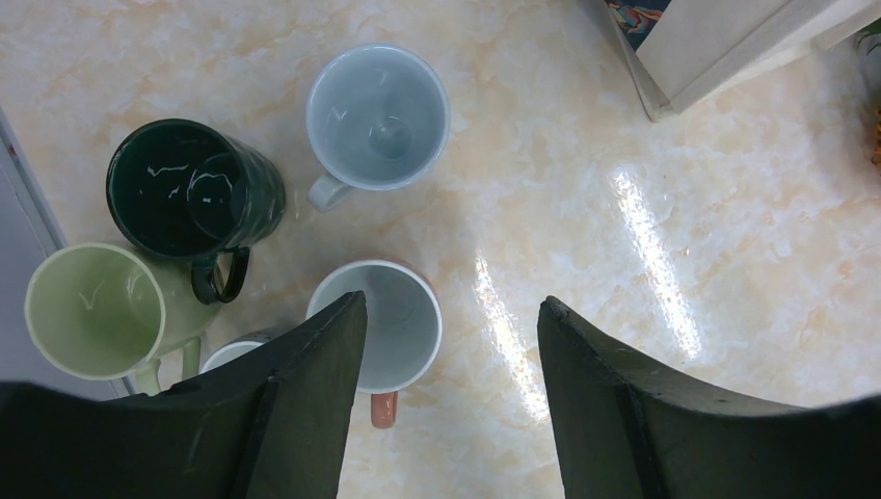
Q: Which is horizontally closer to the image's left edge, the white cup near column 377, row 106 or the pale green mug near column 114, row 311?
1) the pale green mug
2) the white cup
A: 1)
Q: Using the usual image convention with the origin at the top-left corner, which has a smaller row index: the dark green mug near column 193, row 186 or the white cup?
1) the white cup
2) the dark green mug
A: 1)
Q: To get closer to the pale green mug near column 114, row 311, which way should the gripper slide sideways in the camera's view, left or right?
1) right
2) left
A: 2)
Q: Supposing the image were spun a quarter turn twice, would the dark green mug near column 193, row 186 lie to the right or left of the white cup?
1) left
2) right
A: 2)
